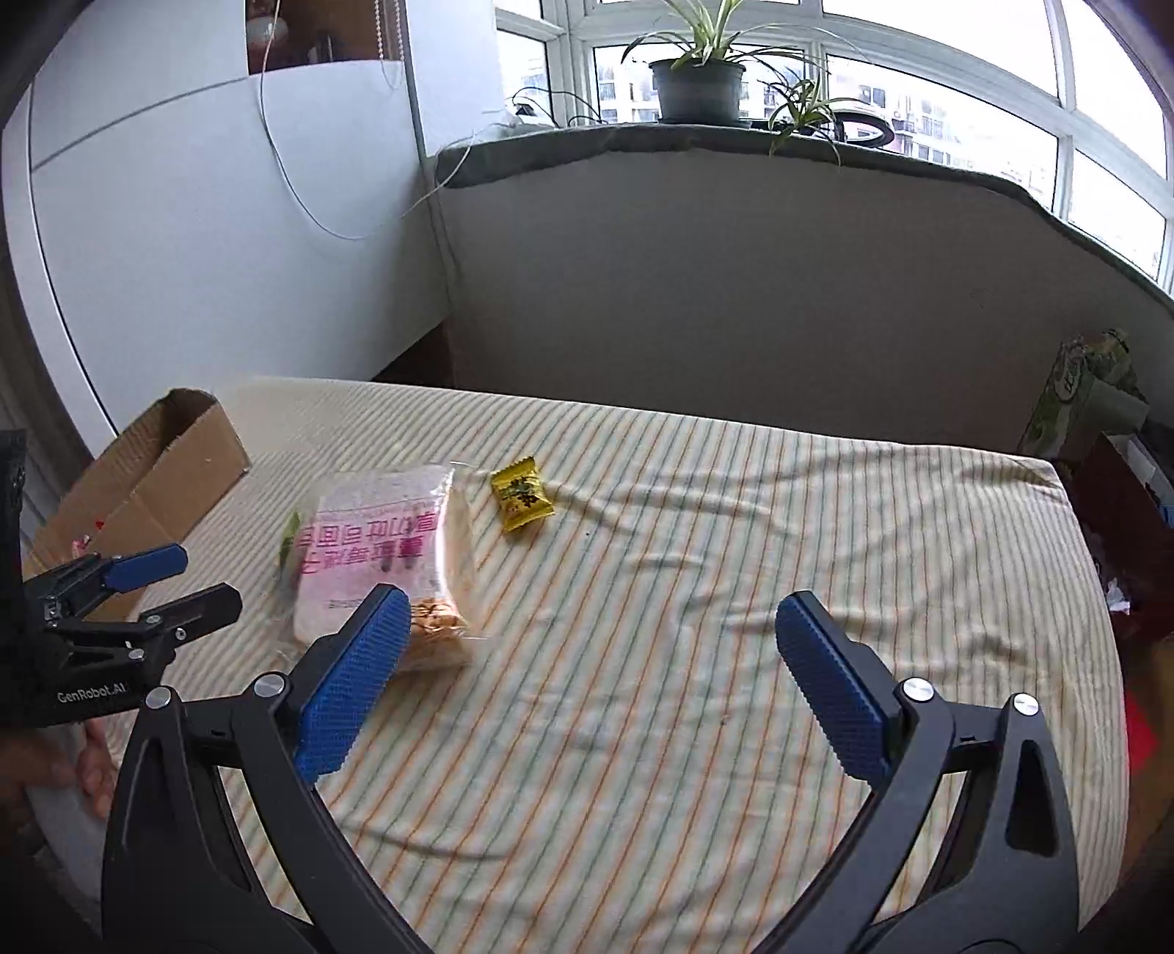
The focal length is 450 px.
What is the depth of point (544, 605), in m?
0.196
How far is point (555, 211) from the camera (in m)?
0.610
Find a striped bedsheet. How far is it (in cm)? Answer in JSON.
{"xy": [629, 780], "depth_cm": 13.4}
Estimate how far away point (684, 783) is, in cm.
13.1
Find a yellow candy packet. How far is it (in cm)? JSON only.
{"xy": [519, 492], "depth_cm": 24.0}
